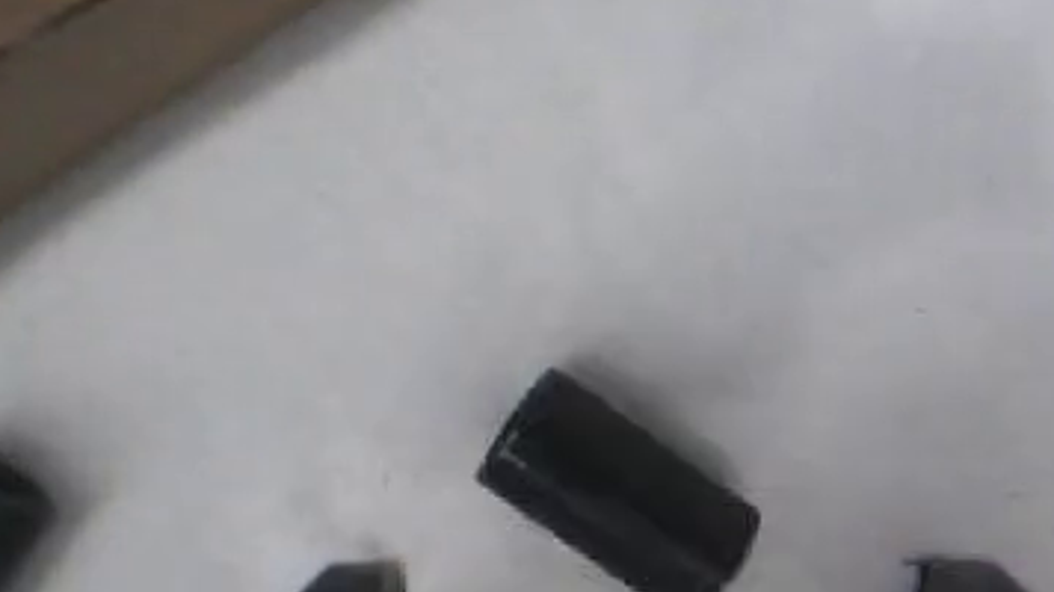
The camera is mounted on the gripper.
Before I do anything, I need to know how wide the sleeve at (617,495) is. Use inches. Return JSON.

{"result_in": 0.7}

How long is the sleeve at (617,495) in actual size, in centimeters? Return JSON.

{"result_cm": 3.4}

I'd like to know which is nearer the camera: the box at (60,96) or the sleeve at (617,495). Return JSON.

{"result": "box"}

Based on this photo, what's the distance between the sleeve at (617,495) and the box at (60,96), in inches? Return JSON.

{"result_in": 3.1}

